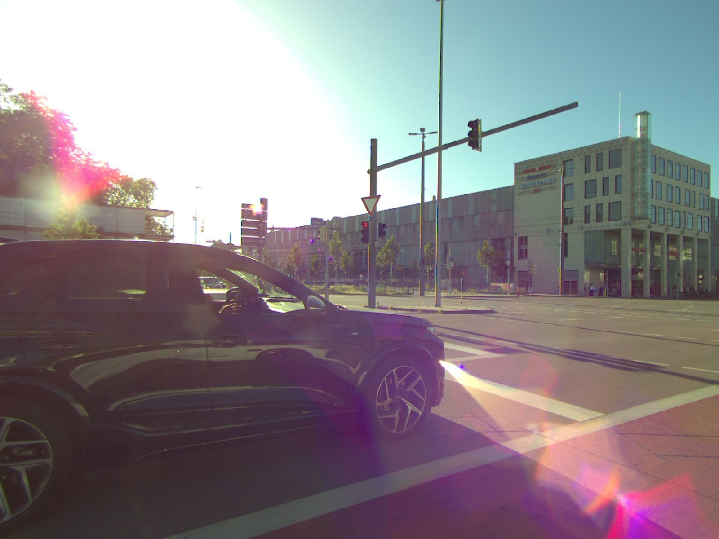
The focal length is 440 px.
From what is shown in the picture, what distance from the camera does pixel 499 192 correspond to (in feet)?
253

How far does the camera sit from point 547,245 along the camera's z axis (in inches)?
2739

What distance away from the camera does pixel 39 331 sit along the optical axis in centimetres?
254

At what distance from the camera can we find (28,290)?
2666 millimetres

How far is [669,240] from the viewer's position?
75.3 m

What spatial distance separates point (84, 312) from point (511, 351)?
7390mm

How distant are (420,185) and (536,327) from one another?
98.6ft

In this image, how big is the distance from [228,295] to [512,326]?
9.46m

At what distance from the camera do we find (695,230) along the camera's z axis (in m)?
73.0

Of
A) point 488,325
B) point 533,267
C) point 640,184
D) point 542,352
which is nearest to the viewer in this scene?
point 542,352

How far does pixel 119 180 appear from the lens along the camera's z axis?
2463 inches

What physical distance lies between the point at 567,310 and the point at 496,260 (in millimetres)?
54929

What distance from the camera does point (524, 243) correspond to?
72610 mm

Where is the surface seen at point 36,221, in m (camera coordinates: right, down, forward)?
(-29.80, -4.27, 40.25)

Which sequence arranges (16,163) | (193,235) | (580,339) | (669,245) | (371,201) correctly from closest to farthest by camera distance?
1. (580,339)
2. (371,201)
3. (193,235)
4. (16,163)
5. (669,245)

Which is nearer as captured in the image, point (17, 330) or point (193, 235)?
point (17, 330)

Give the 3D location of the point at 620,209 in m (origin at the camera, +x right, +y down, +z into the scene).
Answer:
(35.60, -7.94, 61.28)

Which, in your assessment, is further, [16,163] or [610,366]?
[16,163]

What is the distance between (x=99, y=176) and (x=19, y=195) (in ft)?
43.7

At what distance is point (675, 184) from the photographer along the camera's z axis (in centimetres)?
6936

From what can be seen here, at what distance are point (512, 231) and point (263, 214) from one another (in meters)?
52.3

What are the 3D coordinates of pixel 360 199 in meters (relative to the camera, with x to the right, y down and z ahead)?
(0.02, -2.49, 16.30)

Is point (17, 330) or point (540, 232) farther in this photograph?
point (540, 232)
